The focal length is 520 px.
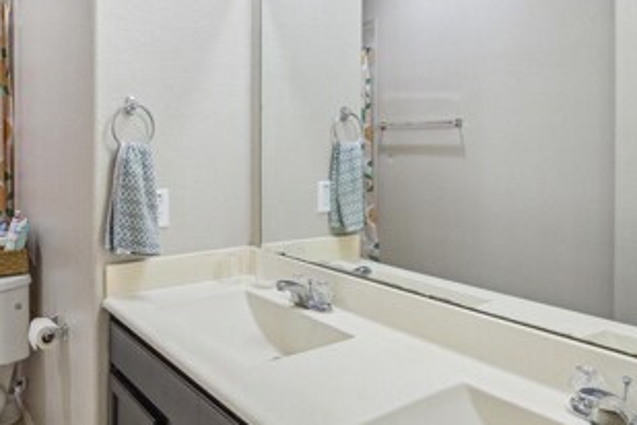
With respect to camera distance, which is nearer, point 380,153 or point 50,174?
point 380,153

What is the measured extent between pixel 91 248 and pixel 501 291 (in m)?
1.06

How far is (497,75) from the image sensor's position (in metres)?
1.19

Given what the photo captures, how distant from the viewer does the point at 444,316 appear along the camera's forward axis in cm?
126

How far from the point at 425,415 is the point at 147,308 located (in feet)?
2.46

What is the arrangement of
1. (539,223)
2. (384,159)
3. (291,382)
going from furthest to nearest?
(384,159) > (539,223) > (291,382)

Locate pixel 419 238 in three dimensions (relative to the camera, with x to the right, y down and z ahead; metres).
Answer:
(0.22, 0.05, 1.37)

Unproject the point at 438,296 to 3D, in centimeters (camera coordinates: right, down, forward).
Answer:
(25, 18, 130)

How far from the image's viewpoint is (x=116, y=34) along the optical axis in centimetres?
137

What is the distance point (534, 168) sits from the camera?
1172 millimetres

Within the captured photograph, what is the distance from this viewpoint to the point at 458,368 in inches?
45.0

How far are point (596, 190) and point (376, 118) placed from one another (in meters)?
0.51

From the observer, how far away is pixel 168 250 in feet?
5.21

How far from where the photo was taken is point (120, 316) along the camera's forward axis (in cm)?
135

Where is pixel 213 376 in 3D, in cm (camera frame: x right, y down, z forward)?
(-21, 31, 100)

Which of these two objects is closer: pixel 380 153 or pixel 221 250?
pixel 380 153

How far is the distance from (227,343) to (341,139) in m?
0.66

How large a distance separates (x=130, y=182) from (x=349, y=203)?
622mm

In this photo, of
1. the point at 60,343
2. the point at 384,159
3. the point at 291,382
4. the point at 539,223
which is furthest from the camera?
the point at 60,343

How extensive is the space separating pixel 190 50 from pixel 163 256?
2.19 feet

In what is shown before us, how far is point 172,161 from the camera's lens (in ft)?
5.14

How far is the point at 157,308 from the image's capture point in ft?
4.58

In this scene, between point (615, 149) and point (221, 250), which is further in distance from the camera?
point (221, 250)
